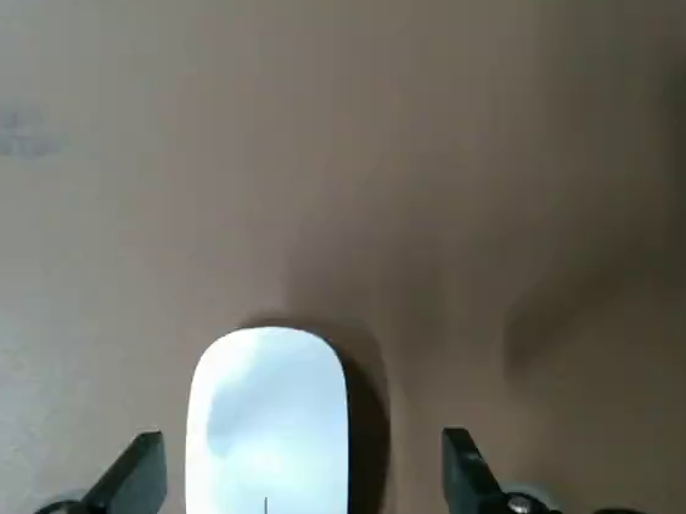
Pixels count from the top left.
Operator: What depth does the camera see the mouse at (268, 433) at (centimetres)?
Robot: 16.1
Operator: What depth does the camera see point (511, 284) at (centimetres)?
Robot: 18.3
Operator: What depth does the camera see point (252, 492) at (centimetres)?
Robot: 16.0
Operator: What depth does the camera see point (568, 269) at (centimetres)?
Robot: 18.4
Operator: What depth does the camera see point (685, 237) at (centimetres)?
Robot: 18.6
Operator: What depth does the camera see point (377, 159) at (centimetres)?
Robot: 17.9
